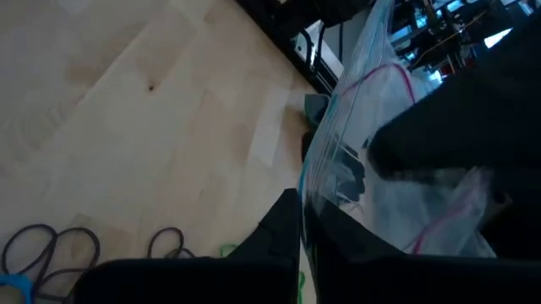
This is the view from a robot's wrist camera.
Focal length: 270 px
how far between the spot at pixel x=199, y=57 and the spot at pixel x=343, y=236
A. 33 millimeters
B. 318 millimeters
C. 149 millimeters
D. 70 millimeters
Answer: B.
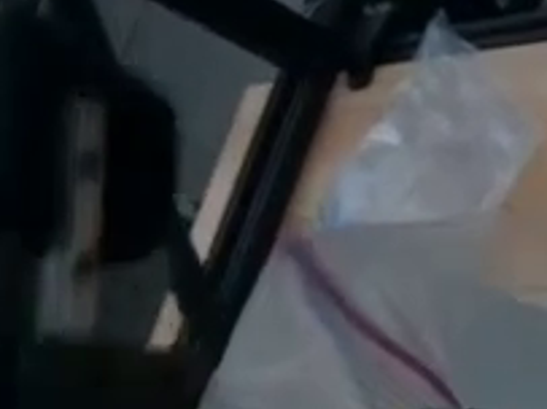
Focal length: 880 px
how far between the spot at pixel x=295, y=87 and the spot at pixel x=241, y=221
A. 115 millimeters
B. 186 millimeters
Answer: A.
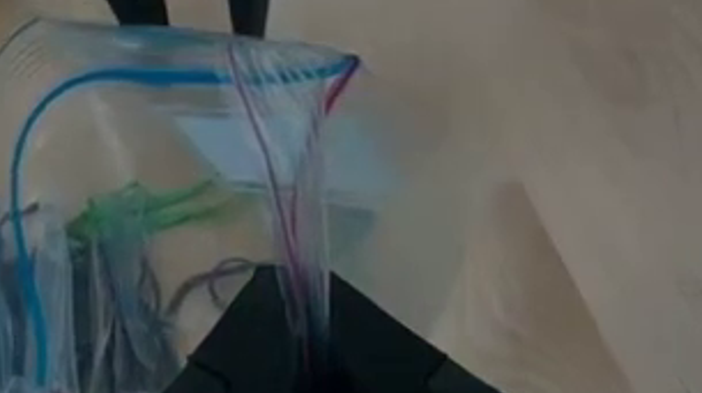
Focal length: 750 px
how far between the spot at pixel x=182, y=281 and the spot at pixel x=486, y=359
A. 57 millimeters
B. 124 millimeters
C. 183 millimeters
D. 84 millimeters
Answer: B.
